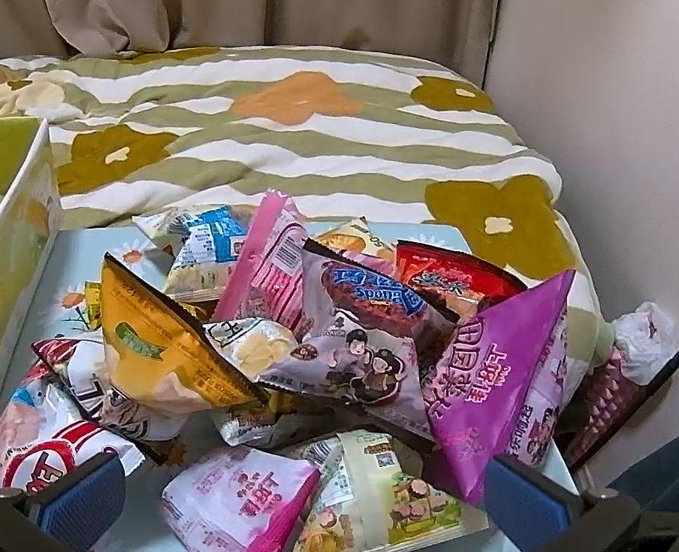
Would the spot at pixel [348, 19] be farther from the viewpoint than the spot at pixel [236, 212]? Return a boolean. true
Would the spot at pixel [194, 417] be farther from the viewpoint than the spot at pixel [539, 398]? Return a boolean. true
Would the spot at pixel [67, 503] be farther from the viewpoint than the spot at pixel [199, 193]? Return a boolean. false
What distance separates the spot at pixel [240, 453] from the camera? approximately 31.7 cm
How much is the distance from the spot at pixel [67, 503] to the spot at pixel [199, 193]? approximately 84.0 cm
